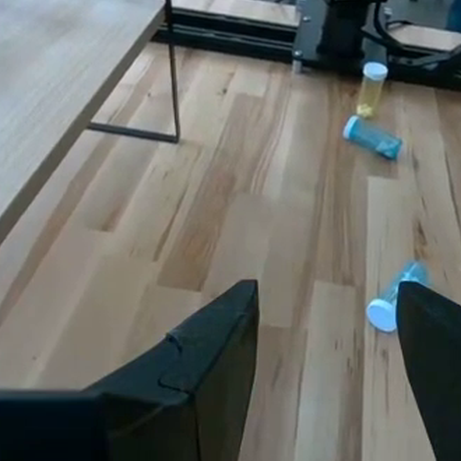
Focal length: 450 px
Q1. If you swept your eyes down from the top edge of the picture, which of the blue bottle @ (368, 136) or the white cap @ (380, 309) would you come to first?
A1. the blue bottle

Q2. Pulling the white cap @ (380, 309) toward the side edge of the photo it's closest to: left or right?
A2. right

